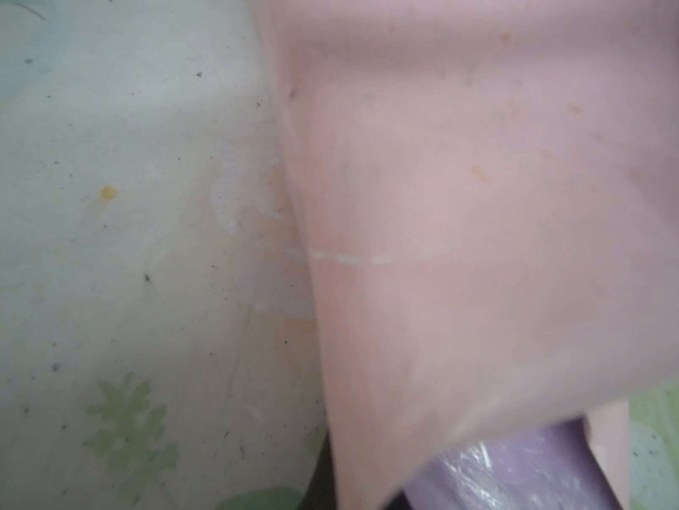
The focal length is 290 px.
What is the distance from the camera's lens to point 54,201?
0.389 feet

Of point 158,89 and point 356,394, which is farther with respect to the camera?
point 158,89

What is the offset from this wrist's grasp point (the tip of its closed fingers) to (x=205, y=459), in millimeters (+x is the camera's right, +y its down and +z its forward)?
(-47, 13, 0)

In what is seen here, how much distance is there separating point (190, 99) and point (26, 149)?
0.218 ft

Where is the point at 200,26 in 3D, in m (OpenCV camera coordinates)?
(-0.075, -0.116, 0.156)

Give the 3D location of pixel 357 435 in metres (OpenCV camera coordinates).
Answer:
(0.005, 0.043, 0.075)

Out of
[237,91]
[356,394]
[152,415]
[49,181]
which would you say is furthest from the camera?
[237,91]

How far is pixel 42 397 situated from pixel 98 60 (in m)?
0.139

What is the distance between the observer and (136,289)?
111mm

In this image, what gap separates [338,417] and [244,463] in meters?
0.037

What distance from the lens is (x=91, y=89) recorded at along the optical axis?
137 millimetres

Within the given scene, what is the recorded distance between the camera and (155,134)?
0.132 m

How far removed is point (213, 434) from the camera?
9.8 cm

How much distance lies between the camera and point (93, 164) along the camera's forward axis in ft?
0.410

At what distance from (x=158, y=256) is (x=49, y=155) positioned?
2.54 inches

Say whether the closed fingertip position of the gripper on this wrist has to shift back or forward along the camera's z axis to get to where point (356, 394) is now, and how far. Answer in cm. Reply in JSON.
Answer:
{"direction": "back", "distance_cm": 2.2}

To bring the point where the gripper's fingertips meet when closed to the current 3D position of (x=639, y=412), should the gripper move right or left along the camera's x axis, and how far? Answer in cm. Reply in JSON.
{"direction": "right", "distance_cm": 11.8}

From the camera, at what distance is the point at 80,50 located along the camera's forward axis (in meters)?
0.144

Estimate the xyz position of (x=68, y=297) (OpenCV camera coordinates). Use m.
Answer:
(-0.096, 0.014, 0.108)

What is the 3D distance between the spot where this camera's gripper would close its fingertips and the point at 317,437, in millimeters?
16

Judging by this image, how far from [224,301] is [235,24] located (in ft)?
0.477

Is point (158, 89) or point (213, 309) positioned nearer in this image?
point (213, 309)

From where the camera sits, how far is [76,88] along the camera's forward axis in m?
0.137

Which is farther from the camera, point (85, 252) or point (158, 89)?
point (158, 89)

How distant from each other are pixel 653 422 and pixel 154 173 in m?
0.228

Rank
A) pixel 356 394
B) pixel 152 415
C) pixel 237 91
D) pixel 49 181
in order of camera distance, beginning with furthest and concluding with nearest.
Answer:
pixel 237 91
pixel 49 181
pixel 152 415
pixel 356 394

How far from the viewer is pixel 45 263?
11.1 cm
